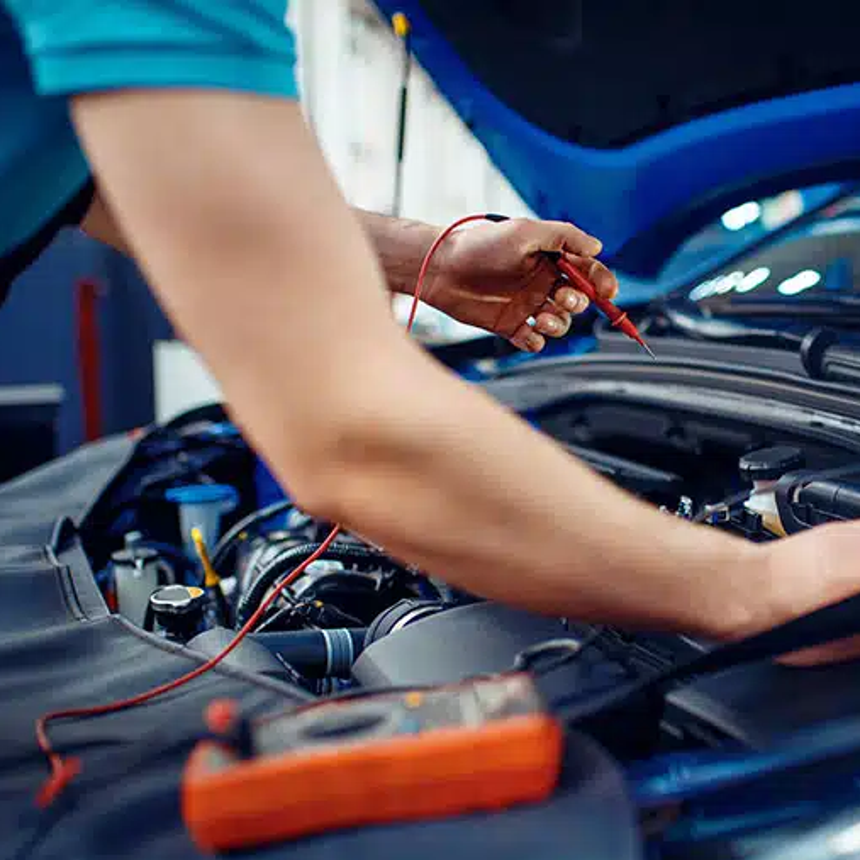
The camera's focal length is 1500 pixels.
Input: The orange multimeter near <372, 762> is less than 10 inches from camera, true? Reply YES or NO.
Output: NO
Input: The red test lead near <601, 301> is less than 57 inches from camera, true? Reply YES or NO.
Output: YES
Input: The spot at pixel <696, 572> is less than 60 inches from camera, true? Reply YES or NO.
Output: YES
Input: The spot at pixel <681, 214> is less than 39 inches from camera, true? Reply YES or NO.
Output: NO
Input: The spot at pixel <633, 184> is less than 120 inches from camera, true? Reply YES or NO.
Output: YES
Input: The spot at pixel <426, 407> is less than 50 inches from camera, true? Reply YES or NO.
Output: YES
